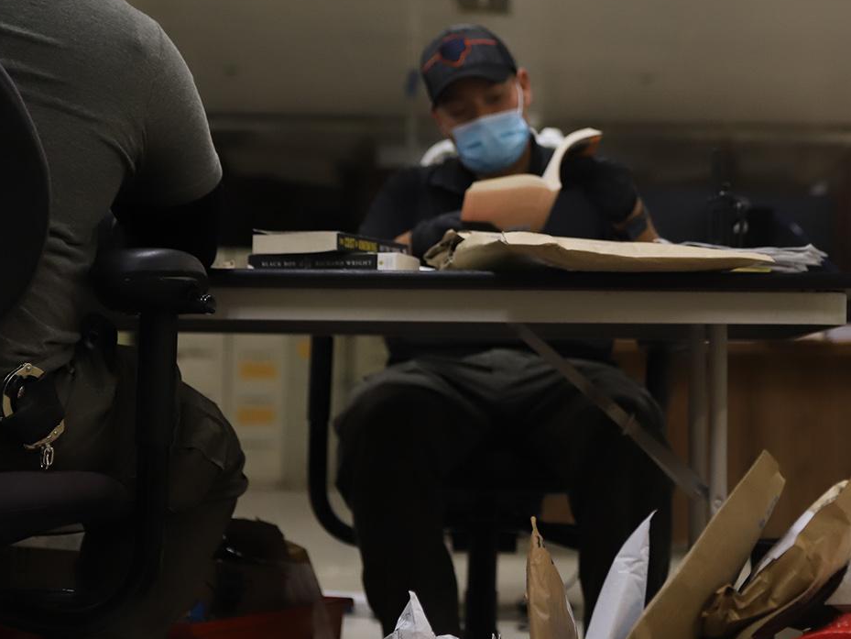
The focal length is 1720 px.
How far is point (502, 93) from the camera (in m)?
2.95
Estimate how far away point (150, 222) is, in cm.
193.7
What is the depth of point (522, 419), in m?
2.59
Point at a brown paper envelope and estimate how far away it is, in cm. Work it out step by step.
Position in the image: (580, 254)
Endpoints: (429, 251), (767, 261)
Size in the image = sqrt((767 - 429)^2 + (261 - 251)^2) = 338 px
Real size: about 36.8 cm
Distance from the camera = focal length * real size / size in the image = 1720 * 36.8 / 338 = 187.3 cm
